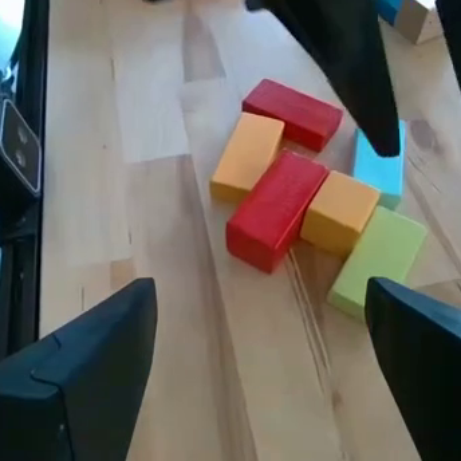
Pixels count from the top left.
If a pointer landed on the orange block near (253,141) when it was meant for the green block near (382,257), which direction would correct it, left or right?
Right.
Moving your eyes downward from the top of the picture, which do you hit first: the orange block near (253,141) or the green block near (382,257)?
The orange block.
Relative to the green block near (382,257), does the gripper go toward or away from it when sliding slightly right in the camera's view?
Toward.
To carry something from the blue block near (379,172) over to the orange block near (253,141), which direction in the camera image does the arm travel, left or right?
Left.
